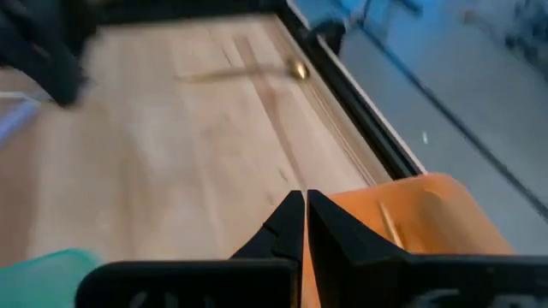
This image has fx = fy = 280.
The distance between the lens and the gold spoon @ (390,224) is 21.8 centimeters.
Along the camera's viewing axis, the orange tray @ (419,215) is 22.6 centimeters out.
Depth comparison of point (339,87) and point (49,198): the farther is point (339,87).
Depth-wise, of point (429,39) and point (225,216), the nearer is point (225,216).
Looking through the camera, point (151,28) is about 42.5 centimeters away.
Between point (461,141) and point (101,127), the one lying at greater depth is point (461,141).
